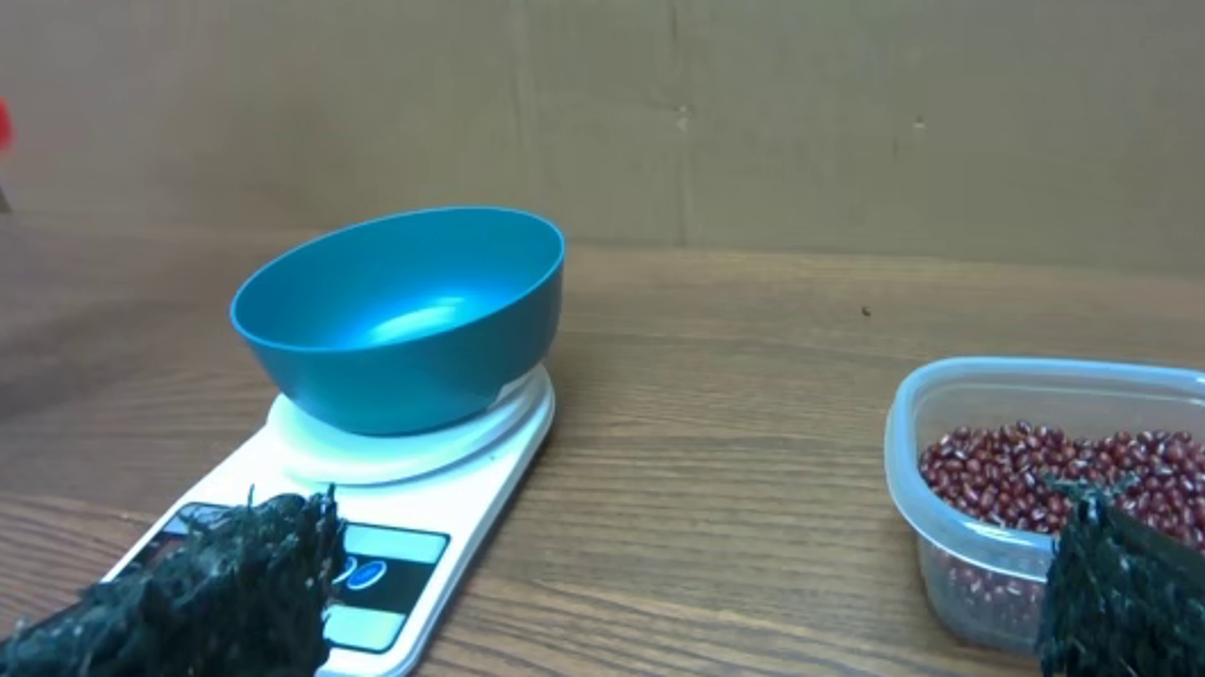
Q: Checking: how far is the white scale located at (460, 464) from my camera right now? Round it.
A: 14 inches
Q: Give the depth of the blue bowl located at (394, 316) relative to the camera. Round it.
A: 18 inches
Q: Check whether the blue bowl located at (394, 316) measures more than 10 inches from side to side. Yes or no?
A: no
Q: Measure the straight-line distance from the white scale located at (460, 464) to the blue bowl located at (394, 316). Round it.
A: 5 inches
